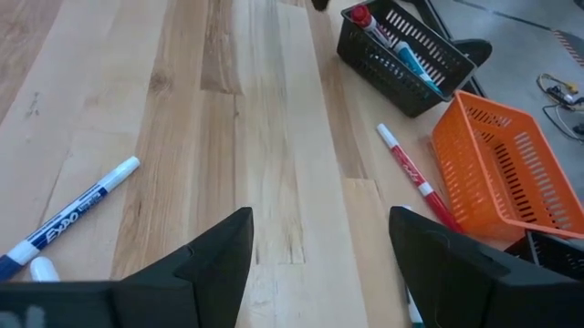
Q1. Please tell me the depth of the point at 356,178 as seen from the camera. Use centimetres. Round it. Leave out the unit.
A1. 28

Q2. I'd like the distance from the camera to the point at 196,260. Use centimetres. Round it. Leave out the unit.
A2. 7

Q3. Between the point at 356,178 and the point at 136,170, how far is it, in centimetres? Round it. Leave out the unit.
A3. 19

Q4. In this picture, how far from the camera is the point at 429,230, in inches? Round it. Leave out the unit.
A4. 3

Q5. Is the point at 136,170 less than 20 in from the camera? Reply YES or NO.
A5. YES

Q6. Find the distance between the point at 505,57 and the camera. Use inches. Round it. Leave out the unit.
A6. 106

